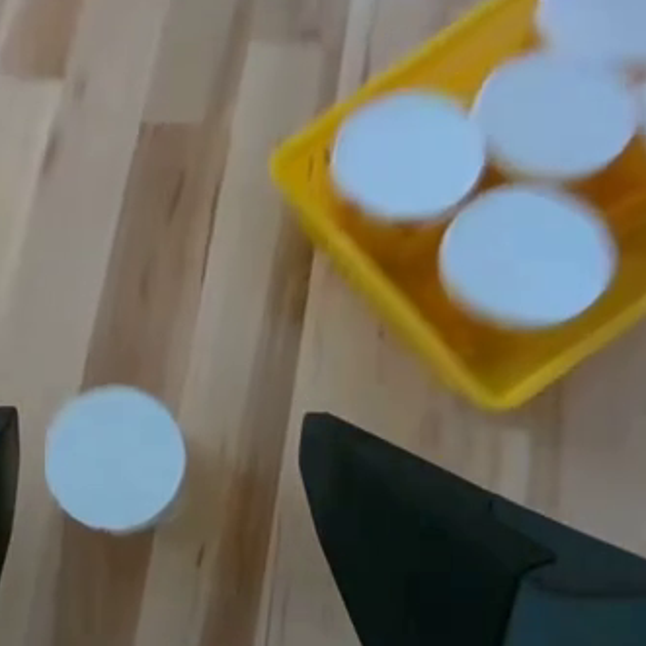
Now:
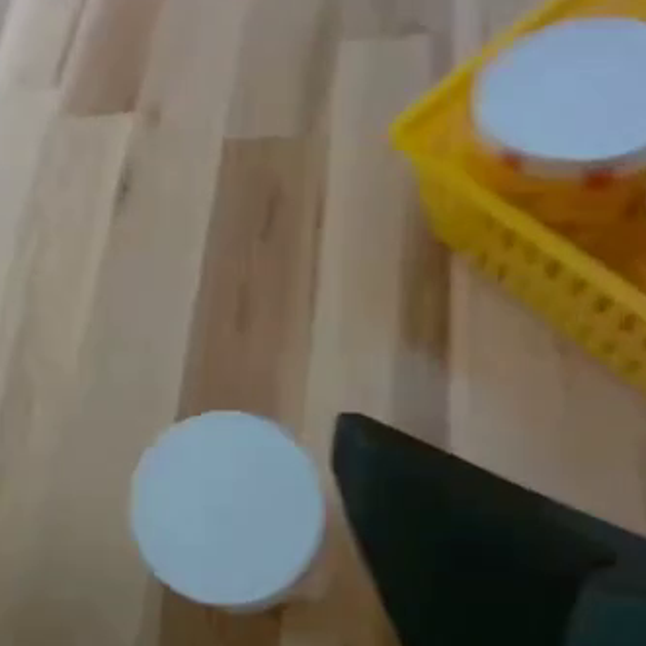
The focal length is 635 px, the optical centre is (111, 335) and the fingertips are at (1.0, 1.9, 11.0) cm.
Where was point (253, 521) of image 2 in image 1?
[136, 476]
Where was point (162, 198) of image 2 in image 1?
[83, 171]
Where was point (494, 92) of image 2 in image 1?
[347, 144]
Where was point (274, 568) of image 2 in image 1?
[147, 510]
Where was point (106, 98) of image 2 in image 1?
[37, 60]
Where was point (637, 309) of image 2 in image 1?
[417, 334]
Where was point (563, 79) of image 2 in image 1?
[396, 144]
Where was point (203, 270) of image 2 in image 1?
[115, 243]
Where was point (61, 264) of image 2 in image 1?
out of view
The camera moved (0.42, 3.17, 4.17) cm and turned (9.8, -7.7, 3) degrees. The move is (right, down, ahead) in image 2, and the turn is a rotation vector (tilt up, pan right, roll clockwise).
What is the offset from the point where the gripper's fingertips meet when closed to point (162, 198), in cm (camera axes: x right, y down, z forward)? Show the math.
Match in image 1: (83, 171)
Lens distortion: small
With the camera's turn undone = (83, 171) rotated by (-9.8, 7.7, -3) degrees = (163, 282)
Disparity in y = 282 − 198 = 84 px
Pixels from centre = 282 − 335 = -53 px
Depth = (focal length × move down − pixels from centre × move ahead) / disparity = (635 × 3.17 − (-53) × 4.17) / 84 = (2012.95 − (-221.01)) / 84 = 2233.96 / 84 = 26.6 cm
Right of the camera = (x − centre x) × depth / focal length = (162 − 111) × 26.6 / 635 = 2.1 cm
Down from the camera = (y − centre y) × depth / focal length = (198 − 335) × 26.6 / 635 = -5.7 cm
From the fingertips = (right, down, depth) − fingertips = (2.1, -5.7, 26.6) − (1.0, 1.9, 11.0) = (1.1, -7.6, 15.6) cm
Between the fingers? no
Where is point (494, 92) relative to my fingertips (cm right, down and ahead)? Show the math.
Match in image 1: (347, 144)
Lens distortion: small
With the camera's turn undone = (347, 144) rotated by (-9.8, 7.7, -3) degrees = (430, 236)
Disparity in y = 236 − 92 = 144 px
Pixels from centre = 236 − 335 = -99 px
Depth = (focal length × move down − pixels from centre × move ahead) / disparity = (635 × 3.17 − (-99) × 4.17) / 144 = (2012.95 − (-412.83)) / 144 = 2425.78 / 144 = 16.8 cm
Right of the camera ≈ 10.3 cm
Down from the camera ≈ -6.5 cm
From the fingertips = (right, down, depth) − fingertips = (10.3, -6.5, 16.8) − (1.0, 1.9, 11.0) = (9.3, -8.4, 5.8) cm
Between the fingers? no
